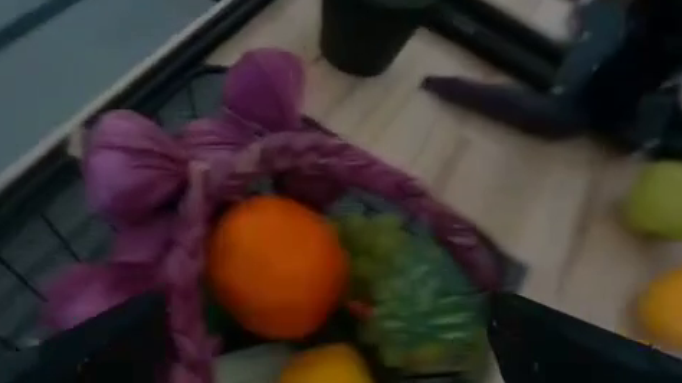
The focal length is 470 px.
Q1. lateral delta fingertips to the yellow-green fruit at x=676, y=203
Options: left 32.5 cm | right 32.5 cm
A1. right 32.5 cm

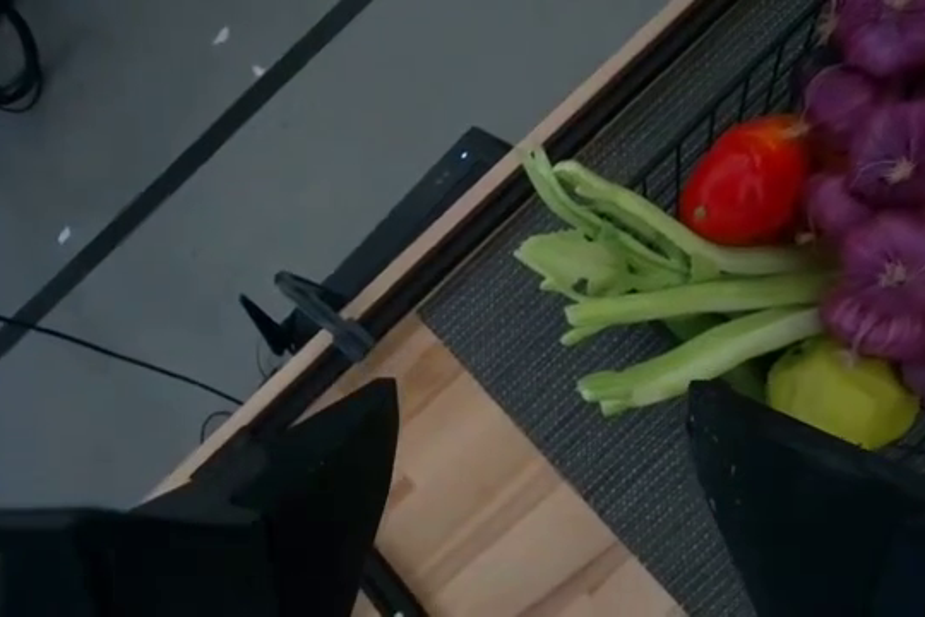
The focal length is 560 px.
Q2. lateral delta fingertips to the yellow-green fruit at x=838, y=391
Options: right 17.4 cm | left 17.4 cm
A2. right 17.4 cm

